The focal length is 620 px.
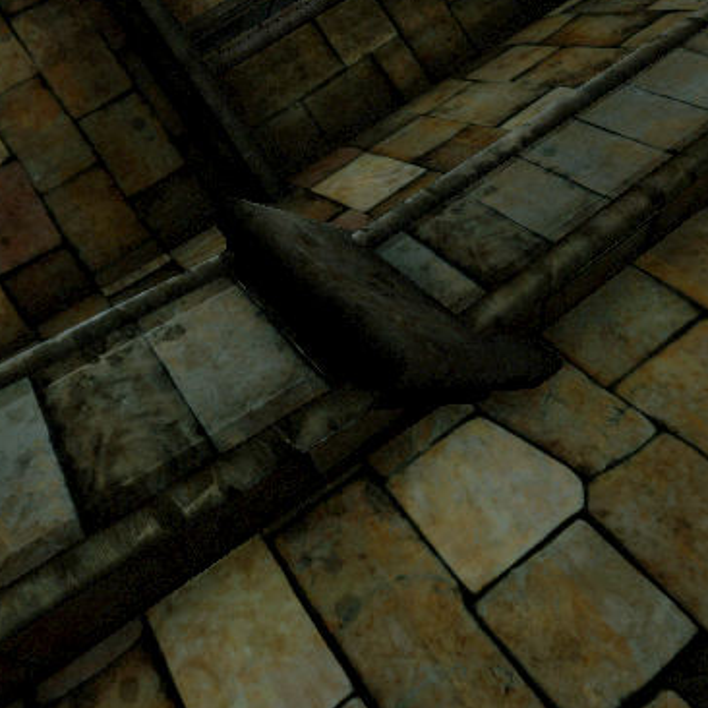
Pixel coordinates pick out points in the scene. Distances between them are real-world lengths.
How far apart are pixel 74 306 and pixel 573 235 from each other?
8.51 feet

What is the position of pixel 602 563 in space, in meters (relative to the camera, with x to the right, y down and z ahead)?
(0.72, 0.61, 2.08)

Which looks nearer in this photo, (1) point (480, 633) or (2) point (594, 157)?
(1) point (480, 633)

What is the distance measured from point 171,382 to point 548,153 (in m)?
1.77

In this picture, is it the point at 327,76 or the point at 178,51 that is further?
the point at 327,76

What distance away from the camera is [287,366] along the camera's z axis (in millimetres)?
1905

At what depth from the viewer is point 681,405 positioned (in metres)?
2.32

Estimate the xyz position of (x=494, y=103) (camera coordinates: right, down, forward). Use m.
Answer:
(0.78, -1.45, 3.62)

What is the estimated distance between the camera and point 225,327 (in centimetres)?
203

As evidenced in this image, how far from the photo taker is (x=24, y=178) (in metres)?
3.28

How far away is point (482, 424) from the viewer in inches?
91.2

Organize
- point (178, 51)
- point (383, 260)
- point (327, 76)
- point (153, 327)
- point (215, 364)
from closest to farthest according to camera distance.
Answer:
point (215, 364), point (153, 327), point (383, 260), point (178, 51), point (327, 76)

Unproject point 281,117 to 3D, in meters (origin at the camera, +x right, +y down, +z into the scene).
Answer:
(-0.48, -1.54, 3.87)

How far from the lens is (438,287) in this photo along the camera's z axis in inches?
90.9

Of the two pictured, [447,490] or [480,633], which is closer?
[480,633]

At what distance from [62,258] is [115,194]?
1.63 ft

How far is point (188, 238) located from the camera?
3.63 m

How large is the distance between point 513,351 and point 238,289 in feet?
3.10

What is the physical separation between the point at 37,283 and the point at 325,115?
6.93 ft

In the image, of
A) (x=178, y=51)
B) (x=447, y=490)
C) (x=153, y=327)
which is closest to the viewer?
(x=153, y=327)

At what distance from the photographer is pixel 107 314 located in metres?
2.08

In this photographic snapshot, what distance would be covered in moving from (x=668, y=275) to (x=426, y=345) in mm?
1273

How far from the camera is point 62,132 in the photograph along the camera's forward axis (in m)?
3.36
